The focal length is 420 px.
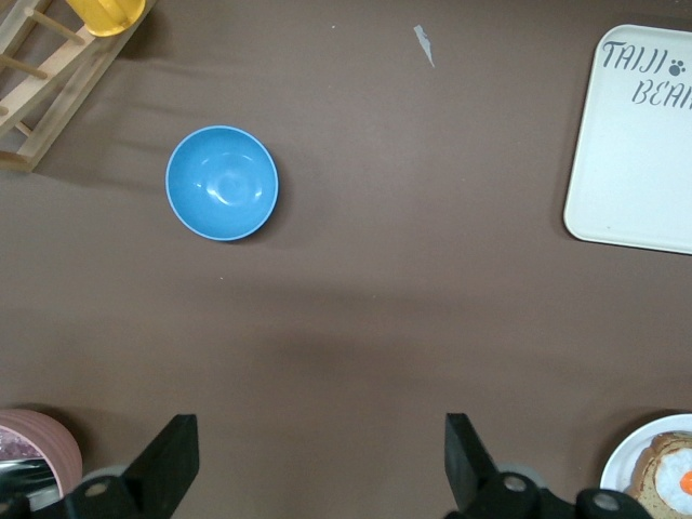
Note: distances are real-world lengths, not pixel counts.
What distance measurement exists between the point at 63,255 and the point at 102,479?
566 mm

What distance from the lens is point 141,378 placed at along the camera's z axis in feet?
1.921

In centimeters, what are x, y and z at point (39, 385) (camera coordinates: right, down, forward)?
(-44.0, 17.2, 58.9)

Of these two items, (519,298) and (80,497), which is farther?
(519,298)

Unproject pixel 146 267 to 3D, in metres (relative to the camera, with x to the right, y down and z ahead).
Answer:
(-0.274, 0.004, 0.563)

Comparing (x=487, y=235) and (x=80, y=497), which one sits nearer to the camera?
(x=80, y=497)

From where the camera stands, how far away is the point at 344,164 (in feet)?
1.774

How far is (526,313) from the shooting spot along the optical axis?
564 mm

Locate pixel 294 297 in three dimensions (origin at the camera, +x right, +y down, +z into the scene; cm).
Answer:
(-7.4, 4.5, 56.6)

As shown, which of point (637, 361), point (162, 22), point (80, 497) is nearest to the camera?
point (80, 497)

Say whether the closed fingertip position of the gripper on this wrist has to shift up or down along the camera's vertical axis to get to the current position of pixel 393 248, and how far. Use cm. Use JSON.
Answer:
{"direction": "up", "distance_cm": 8.4}

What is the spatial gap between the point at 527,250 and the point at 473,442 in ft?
1.561

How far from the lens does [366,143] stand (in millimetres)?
537

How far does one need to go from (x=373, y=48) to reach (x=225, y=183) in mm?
253

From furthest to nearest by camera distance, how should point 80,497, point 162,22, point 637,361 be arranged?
point 637,361, point 162,22, point 80,497

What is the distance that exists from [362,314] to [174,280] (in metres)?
0.259

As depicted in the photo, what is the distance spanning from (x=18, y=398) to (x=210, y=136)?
46.8 centimetres

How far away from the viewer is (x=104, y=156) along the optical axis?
1.785 feet

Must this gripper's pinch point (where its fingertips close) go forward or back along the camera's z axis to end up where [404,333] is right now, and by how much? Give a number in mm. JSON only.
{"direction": "forward", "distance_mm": 406}

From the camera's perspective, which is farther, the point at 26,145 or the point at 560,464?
the point at 560,464

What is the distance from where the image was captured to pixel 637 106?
1.720 ft

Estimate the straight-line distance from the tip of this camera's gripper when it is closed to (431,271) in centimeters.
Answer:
41.5

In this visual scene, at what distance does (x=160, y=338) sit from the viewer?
1.893ft

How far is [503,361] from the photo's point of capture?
1.883 ft

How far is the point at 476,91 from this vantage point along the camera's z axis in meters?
0.526

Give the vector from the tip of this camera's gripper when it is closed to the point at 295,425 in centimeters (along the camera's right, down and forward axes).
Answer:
(-6.6, 16.6, 42.7)

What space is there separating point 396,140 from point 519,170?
0.164m
